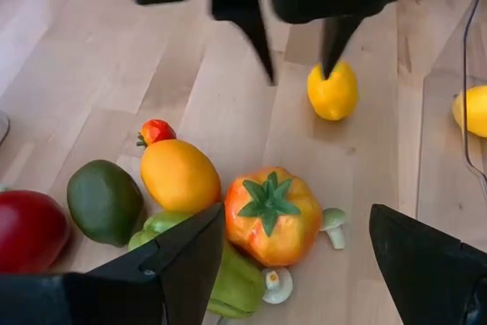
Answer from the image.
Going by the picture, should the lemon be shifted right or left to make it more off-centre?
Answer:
Right
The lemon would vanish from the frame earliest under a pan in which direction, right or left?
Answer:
Left
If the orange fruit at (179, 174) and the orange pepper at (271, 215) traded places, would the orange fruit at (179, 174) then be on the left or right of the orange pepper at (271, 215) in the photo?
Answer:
Right
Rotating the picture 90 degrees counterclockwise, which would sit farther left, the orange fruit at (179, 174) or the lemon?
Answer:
The lemon
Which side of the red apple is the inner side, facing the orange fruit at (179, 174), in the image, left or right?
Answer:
Right
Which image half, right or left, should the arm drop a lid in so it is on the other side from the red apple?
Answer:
Right
